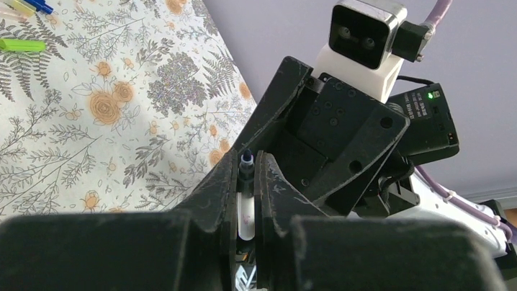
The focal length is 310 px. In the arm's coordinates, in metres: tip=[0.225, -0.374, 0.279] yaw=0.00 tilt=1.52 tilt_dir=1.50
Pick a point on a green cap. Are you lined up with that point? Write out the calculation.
Green cap: at (16, 45)
Spot straight below the gripper: (7, 239)
Offset right in the image ≈ -0.071 m (as if seen from straight overhead; perspective puts the point's pixel right of the landing spot)
Offset up in the image ≈ 0.176 m
Image right, in the arm's axes = (cos(yaw), sin(yaw)) = (cos(0.00), sin(0.00)) = (1.000, 0.000)
Image up, in the arm's axes = (-sin(yaw), cos(yaw)) = (0.000, 1.000)
Move = offset right × image right + offset up × image up = -0.071 × (1.000, 0.000) + 0.176 × (0.000, 1.000) = (-0.071, 0.176) m
Target = tip + move = (0.225, -0.374) + (-0.071, 0.176) = (0.154, -0.198) m
Distance to move = √((-0.071)² + 0.176²) = 0.190 m
Lined up (within 0.02 m)? 0.190 ≥ 0.02, so no
